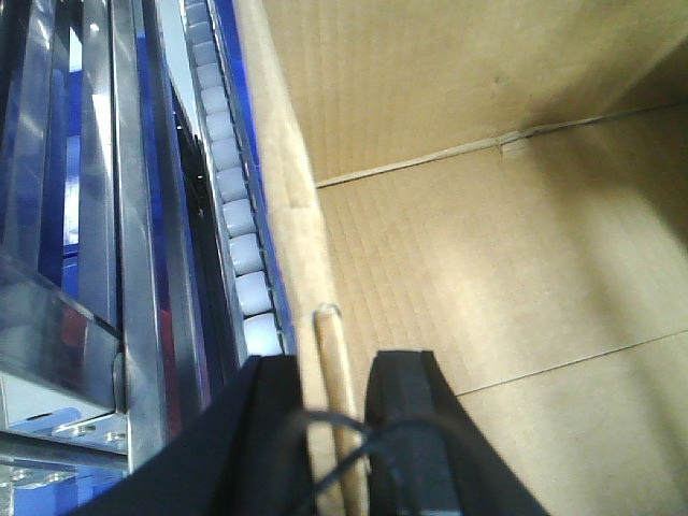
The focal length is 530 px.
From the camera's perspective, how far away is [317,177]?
34.8 centimetres

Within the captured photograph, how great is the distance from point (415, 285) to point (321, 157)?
0.314ft

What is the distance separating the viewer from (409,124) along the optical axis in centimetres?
31.8

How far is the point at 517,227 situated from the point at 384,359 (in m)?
0.25

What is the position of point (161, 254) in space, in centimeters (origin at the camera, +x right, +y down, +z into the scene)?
(-12.7, 1.5, 39.8)

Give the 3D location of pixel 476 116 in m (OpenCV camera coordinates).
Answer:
(0.091, -0.073, 0.331)

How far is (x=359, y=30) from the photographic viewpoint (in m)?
0.24

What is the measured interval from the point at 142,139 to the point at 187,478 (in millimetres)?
422

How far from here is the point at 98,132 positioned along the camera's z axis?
43.5 centimetres

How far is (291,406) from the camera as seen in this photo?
0.09 meters

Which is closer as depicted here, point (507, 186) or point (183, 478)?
point (183, 478)

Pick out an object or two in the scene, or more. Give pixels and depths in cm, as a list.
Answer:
- open carton (484, 215): 33.6 cm

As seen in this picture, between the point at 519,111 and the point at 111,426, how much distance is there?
323 millimetres

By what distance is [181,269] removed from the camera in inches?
15.74

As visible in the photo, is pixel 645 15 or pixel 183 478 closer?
pixel 183 478

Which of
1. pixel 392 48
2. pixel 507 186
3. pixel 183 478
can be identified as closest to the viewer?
pixel 183 478

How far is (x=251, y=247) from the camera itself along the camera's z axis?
15.90 inches

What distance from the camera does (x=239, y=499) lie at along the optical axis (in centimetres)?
7.5
